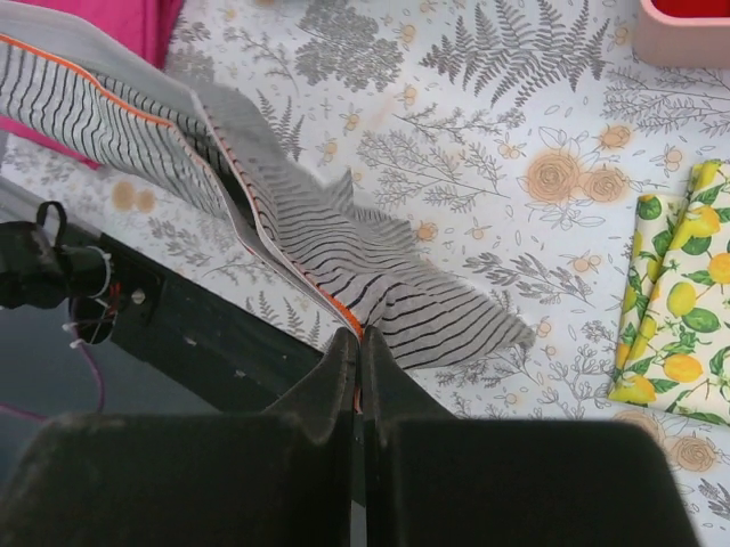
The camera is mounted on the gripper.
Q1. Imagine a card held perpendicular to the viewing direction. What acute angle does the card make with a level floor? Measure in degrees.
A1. Roughly 22°

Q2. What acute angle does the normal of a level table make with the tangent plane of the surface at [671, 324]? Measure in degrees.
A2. Roughly 75°

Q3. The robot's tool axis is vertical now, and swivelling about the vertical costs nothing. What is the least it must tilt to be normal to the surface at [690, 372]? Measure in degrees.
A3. Roughly 8°

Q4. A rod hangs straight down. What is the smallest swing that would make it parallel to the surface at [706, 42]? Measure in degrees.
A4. Roughly 6°

